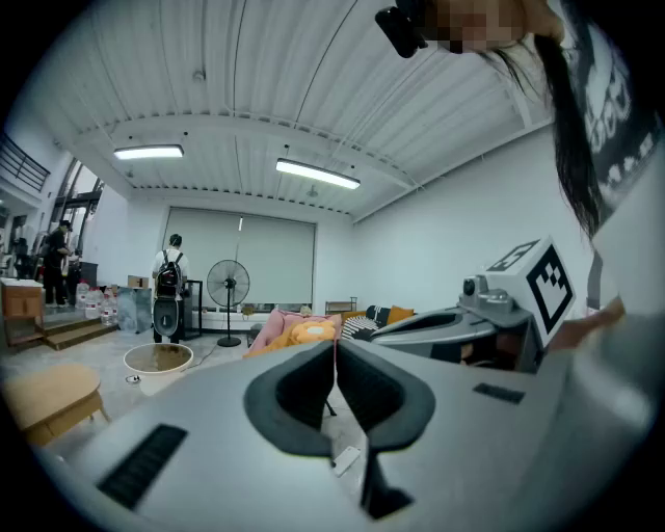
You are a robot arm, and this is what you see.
Prompt: What distance separates the surface at (207, 281) from the camera (cm)? No need to be exact. Digits only.
Response: 218

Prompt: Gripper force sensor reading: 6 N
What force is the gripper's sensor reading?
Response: The gripper's force sensor reads 6 N.

Prompt: In this picture, how far from the camera is the surface at (214, 285) (cm)? No need to be exact. Digits only.
Response: 225

Prompt: Estimate depth: the surface at (457, 298). Use cm. No need to be exact. Digits only.
Response: 167

Prompt: At what distance from the camera does the flower-shaped pillow seen at (310, 331) appear (cm)? No need to be exact. Digits only.
Response: 97

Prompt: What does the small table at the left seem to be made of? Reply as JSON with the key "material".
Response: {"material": "wood"}

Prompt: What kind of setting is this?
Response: A large indoor room with white walls

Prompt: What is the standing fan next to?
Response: The standing fan is next to a person wearing a backpack.

